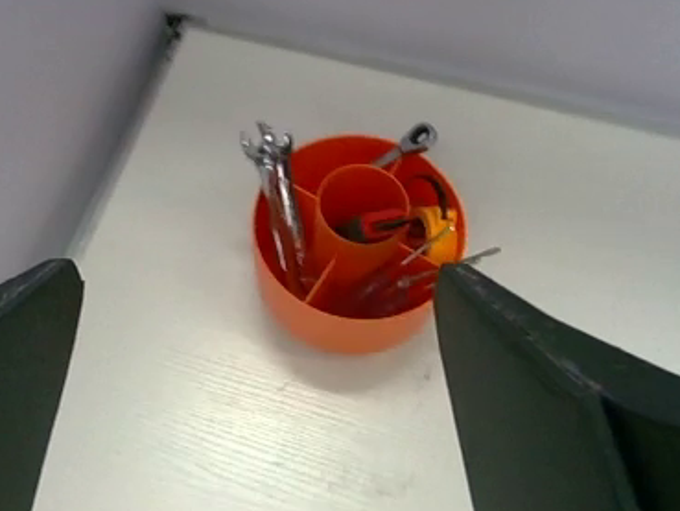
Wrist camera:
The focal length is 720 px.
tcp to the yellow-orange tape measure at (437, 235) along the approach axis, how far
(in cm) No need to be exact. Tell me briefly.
Something like 21 cm.

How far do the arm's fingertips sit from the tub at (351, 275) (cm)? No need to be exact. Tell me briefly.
Around 35 cm to the tub at (351, 275).

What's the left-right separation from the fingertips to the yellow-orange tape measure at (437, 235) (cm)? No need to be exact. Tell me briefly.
My estimate is 11 cm to the right.

